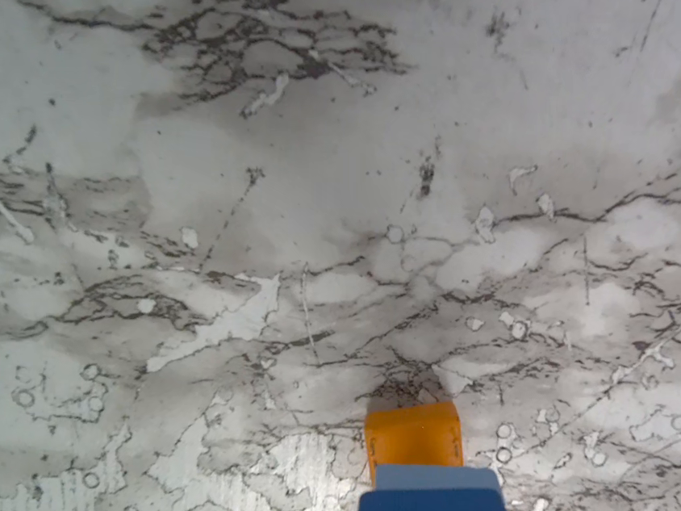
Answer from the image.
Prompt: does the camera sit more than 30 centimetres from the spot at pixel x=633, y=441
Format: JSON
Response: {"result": false}

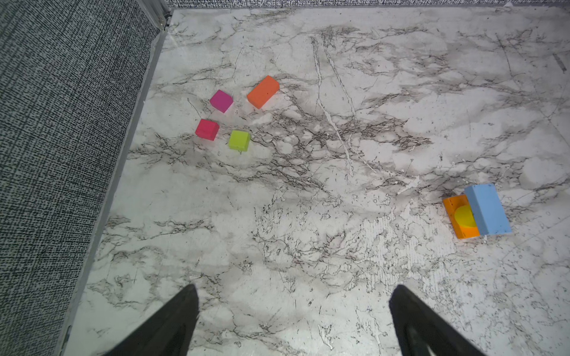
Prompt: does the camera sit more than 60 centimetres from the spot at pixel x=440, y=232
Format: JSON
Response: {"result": false}

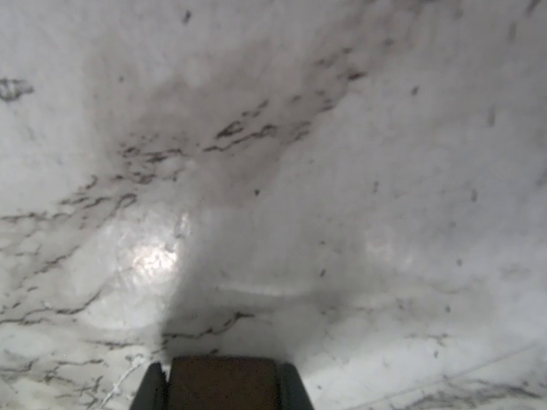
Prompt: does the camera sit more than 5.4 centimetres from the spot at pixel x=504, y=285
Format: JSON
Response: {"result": true}

